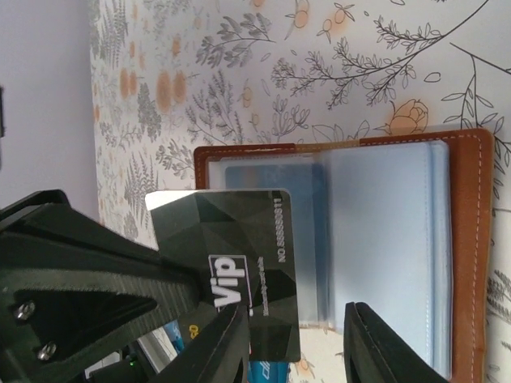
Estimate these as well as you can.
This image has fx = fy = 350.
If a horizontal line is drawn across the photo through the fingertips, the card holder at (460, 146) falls above it.
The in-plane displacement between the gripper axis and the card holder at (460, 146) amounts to 5.8 centimetres right and 3.4 centimetres up.
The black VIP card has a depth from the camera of 13.4 centimetres.
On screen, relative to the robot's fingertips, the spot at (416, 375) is lower.
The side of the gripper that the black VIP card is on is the left.
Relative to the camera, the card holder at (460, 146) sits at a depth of 12.8 centimetres.
